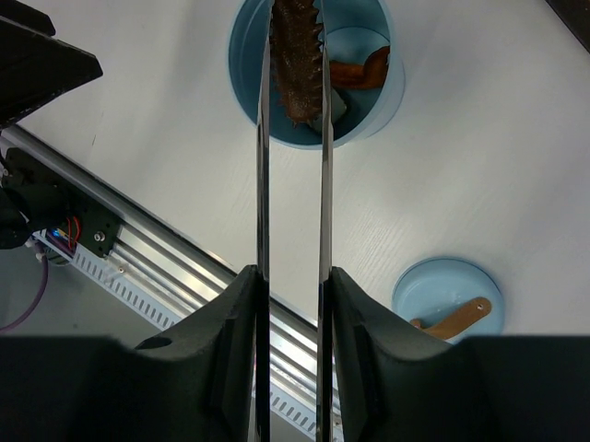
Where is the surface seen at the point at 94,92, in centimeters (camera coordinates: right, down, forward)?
(-25.5, -16.6, 44.6)

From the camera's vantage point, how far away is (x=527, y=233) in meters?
0.338

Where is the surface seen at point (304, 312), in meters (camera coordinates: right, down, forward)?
(0.007, 0.105, 0.434)

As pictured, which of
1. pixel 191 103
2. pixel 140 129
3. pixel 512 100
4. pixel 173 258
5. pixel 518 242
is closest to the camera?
pixel 512 100

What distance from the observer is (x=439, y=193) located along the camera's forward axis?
1.160 feet

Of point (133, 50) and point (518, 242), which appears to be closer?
point (518, 242)

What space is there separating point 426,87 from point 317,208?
0.525 feet

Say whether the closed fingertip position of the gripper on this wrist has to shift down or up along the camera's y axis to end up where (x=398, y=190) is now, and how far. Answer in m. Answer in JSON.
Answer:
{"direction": "up", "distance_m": 0.055}

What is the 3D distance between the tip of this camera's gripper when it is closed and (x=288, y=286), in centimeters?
28.7

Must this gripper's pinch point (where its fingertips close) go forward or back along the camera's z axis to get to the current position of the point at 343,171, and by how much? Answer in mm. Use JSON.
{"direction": "forward", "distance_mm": 227}

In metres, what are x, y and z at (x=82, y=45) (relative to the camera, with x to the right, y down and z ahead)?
(-0.263, -0.218, 0.434)

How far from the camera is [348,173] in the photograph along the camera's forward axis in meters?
0.376

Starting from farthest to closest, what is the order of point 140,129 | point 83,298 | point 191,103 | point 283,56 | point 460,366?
point 83,298, point 140,129, point 191,103, point 283,56, point 460,366

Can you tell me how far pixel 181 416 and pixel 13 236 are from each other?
481 millimetres

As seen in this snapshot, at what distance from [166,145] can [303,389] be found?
350 mm

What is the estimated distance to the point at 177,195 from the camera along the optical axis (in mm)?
446

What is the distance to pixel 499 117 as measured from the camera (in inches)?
12.66

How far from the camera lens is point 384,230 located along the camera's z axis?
379 millimetres

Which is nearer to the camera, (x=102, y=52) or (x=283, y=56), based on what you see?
(x=283, y=56)

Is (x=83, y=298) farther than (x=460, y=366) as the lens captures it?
Yes

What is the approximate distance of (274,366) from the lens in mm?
467

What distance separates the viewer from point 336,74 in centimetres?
33.6

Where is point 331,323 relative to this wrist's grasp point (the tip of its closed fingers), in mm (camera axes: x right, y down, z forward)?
(14, 17, -17)

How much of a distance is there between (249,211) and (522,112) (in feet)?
0.945

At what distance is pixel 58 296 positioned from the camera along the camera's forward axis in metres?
0.564

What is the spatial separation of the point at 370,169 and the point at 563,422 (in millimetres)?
350

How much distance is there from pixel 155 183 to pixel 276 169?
0.164 meters
